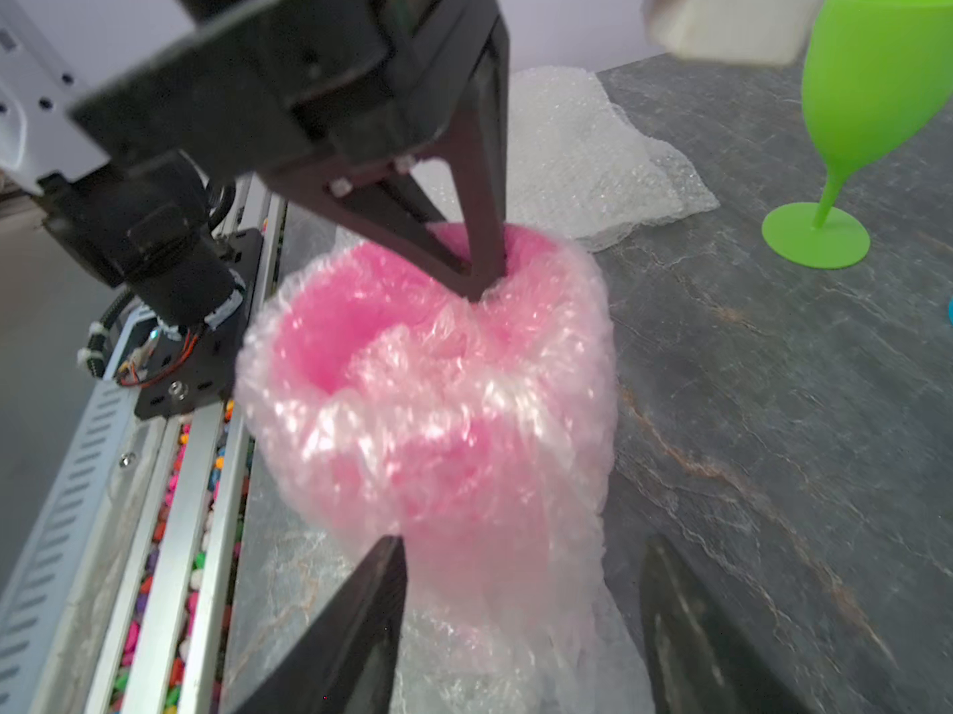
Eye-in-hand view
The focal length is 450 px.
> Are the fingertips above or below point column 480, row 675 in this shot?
above
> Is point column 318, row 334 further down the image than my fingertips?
no
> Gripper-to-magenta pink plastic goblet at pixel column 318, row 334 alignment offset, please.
2.3 in left, 0.9 in up
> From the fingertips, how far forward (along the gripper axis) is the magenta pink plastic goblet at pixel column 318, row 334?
2.0 in
